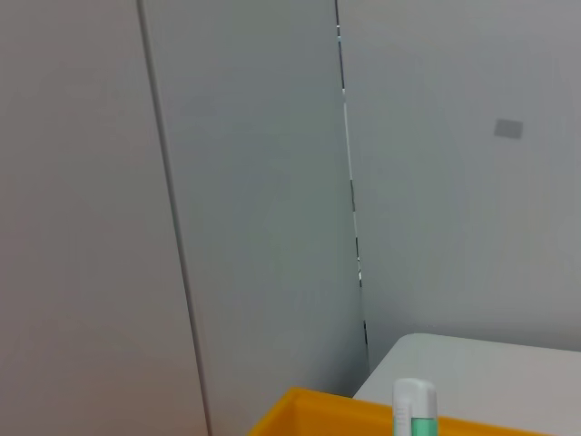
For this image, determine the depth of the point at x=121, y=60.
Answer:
33.0 cm
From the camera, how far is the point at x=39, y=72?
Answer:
27.5 cm
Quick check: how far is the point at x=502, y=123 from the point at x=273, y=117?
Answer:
28.9 cm
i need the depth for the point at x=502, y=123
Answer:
64.3 cm
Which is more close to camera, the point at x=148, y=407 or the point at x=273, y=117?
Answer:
the point at x=148, y=407
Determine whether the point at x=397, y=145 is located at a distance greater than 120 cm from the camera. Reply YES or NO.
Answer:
NO
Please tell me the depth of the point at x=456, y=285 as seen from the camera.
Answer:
71.0 cm
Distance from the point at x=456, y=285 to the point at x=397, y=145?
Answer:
19.4 cm
